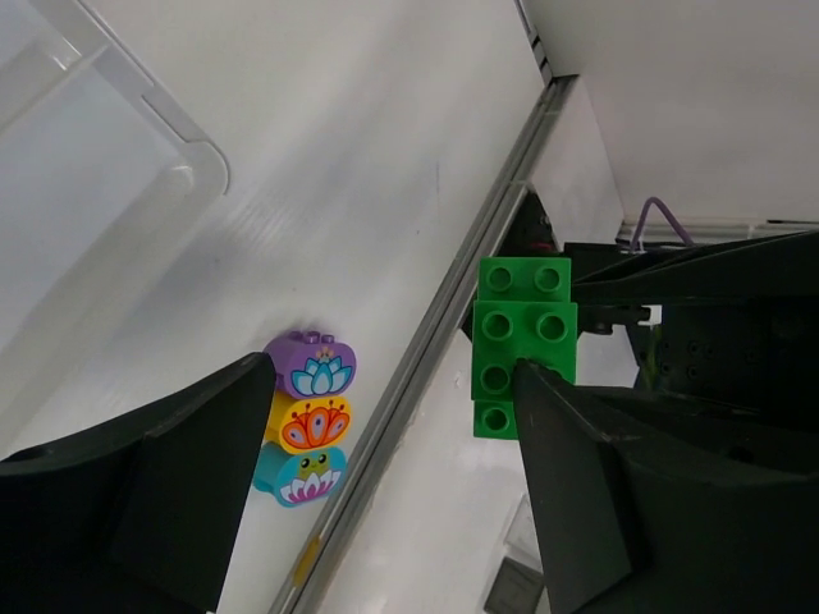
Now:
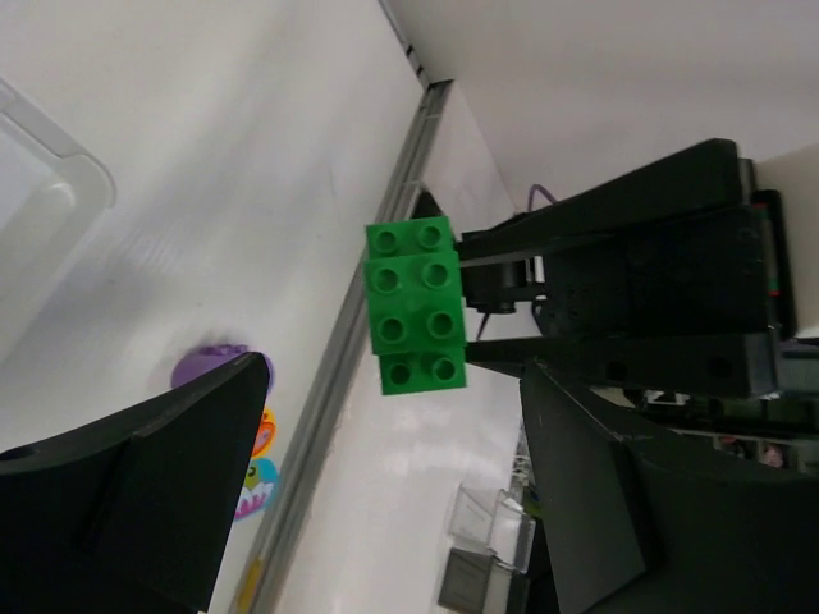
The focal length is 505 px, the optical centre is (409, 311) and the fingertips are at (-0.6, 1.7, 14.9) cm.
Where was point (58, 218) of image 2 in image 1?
[177, 197]
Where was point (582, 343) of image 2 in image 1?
[702, 417]
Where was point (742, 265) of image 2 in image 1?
out of view
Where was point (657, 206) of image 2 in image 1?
[812, 287]
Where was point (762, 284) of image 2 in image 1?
out of view
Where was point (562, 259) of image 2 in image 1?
[688, 312]
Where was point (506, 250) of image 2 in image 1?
[625, 296]
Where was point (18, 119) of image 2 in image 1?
[154, 104]
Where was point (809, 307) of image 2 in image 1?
out of view
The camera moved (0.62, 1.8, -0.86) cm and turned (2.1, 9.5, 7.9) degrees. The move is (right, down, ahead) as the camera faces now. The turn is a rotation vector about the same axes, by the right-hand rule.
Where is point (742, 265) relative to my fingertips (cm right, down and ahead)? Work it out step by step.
Match in image 1: out of view, so can't triangulate
Estimated depth ≈ 15.9 cm
Right of the camera = (x − centre x) × depth ÷ focal length = (742 − 409) × 15.9 ÷ 505 = 10.5 cm
Down from the camera = (y − centre y) × depth ÷ focal length = (265 − 311) × 15.9 ÷ 505 = -1.4 cm
From the fingertips = (right, down, depth) − fingertips = (10.5, -1.4, 15.9) − (-0.6, 1.7, 14.9) = (11.1, -3.1, 1.0) cm
Between the fingers? no
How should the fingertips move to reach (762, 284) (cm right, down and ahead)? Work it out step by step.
Match in image 1: out of view, so can't triangulate
Estimated depth ≈ 15.4 cm
Right of the camera = (x − centre x) × depth ÷ focal length = (762 − 409) × 15.4 ÷ 505 = 10.8 cm
Down from the camera = (y − centre y) × depth ÷ focal length = (284 − 311) × 15.4 ÷ 505 = -0.8 cm
From the fingertips = (right, down, depth) − fingertips = (10.8, -0.8, 15.4) − (-0.6, 1.7, 14.9) = (11.4, -2.5, 0.5) cm
Between the fingers? no
